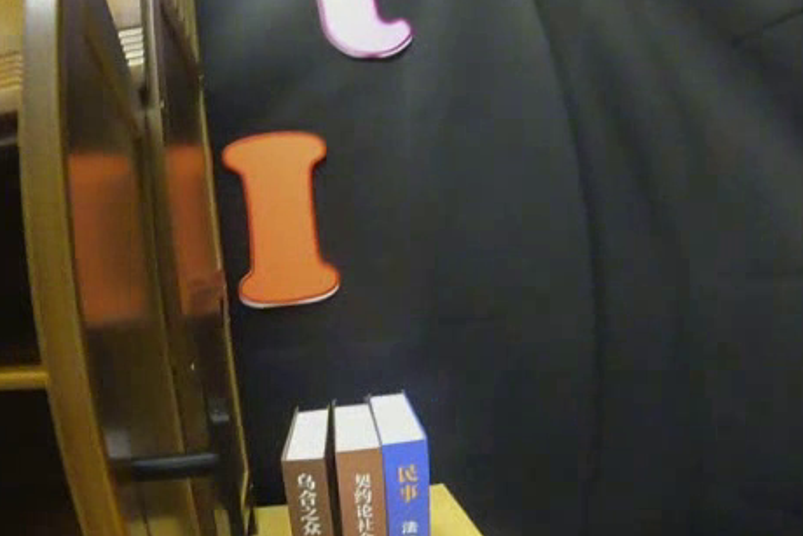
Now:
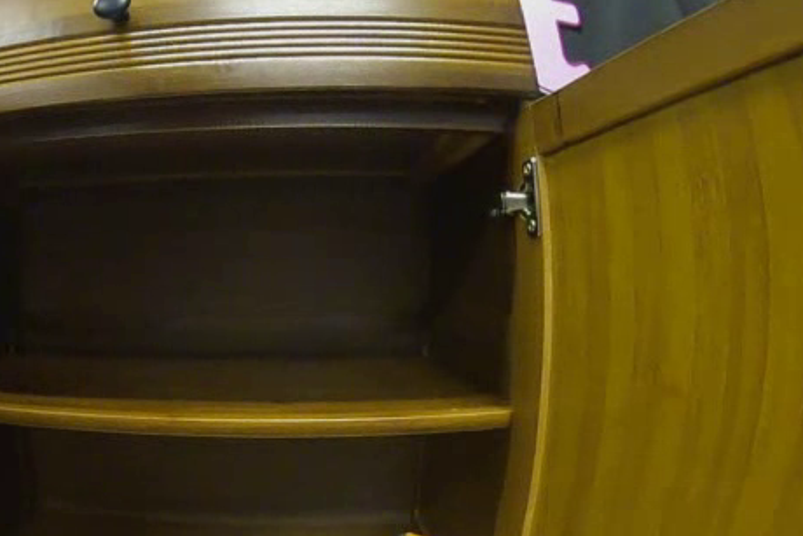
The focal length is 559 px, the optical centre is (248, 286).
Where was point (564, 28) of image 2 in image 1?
out of view
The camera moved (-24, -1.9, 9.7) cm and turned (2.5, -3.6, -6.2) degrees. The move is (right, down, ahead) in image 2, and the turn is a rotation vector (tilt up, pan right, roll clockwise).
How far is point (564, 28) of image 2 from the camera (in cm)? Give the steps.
In image 1: out of view, so can't triangulate
Estimated depth ~ 88.9 cm
